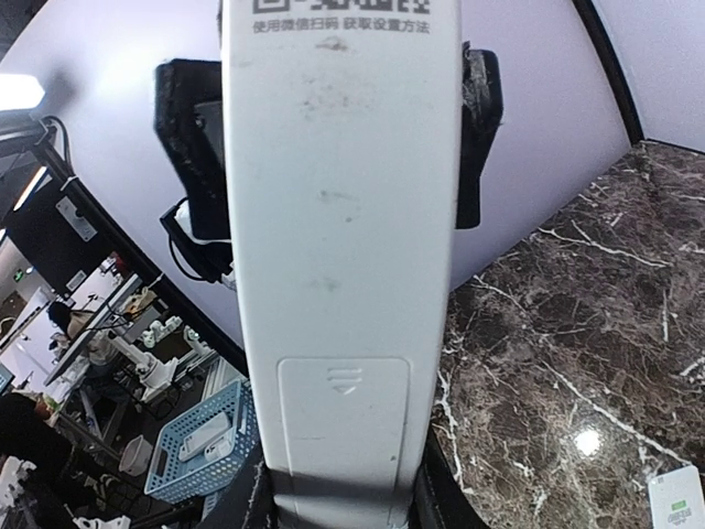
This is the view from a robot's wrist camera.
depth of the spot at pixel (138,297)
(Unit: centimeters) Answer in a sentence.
The estimated depth of the spot at pixel (138,297) from the camera is 76.8 cm.
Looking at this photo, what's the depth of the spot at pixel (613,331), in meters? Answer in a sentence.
The distance between the lens and the spot at pixel (613,331) is 0.408 m.
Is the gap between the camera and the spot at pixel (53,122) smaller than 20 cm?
no
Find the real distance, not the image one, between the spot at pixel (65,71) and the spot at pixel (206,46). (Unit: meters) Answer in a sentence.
The 3D distance between the spot at pixel (65,71) and the spot at pixel (206,46) comes to 0.274 m.
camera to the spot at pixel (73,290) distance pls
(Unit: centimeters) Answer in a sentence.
The z-distance from the camera to the spot at pixel (73,290) is 66.6 cm.
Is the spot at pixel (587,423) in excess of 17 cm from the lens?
yes
